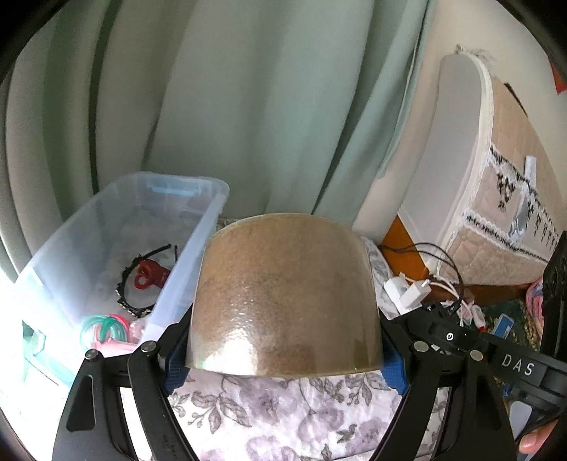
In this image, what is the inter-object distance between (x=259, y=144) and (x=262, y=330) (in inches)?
15.20

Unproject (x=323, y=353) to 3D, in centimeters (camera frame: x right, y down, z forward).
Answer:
(1.2, 3.3, 6.0)

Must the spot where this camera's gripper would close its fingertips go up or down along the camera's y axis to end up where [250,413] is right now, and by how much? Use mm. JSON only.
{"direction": "down", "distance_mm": 178}

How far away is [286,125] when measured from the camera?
35.5 centimetres

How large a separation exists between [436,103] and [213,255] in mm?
560

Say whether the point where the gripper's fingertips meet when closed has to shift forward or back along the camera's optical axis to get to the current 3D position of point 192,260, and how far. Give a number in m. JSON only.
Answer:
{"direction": "forward", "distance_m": 0.060}

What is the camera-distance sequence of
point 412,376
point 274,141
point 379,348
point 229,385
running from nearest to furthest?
point 412,376, point 379,348, point 229,385, point 274,141

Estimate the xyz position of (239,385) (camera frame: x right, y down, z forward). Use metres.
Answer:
(-0.056, 0.186, 0.240)

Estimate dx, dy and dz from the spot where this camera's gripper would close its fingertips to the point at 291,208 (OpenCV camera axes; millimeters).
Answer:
(21, -114, 352)

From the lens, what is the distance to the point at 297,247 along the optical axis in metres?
0.073

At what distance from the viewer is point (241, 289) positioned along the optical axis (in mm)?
68

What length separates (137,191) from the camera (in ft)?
1.011

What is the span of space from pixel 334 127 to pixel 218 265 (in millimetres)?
368

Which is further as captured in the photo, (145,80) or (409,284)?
(409,284)

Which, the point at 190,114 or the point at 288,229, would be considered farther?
the point at 190,114

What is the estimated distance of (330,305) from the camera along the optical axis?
2.65 inches

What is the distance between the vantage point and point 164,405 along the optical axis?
0.042 meters

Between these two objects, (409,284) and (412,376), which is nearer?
(412,376)

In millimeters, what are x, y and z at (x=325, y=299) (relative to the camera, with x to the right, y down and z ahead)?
(14, 18, 67)

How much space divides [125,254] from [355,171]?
50.4 cm

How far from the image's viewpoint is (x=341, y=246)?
0.081 metres

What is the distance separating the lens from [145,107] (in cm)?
28.4

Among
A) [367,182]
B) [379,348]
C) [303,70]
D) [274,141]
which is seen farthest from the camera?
[367,182]

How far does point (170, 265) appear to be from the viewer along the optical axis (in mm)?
377

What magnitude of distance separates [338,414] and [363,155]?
1.490ft

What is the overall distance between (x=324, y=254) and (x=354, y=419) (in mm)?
288

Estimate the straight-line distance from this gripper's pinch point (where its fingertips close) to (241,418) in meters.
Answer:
0.202
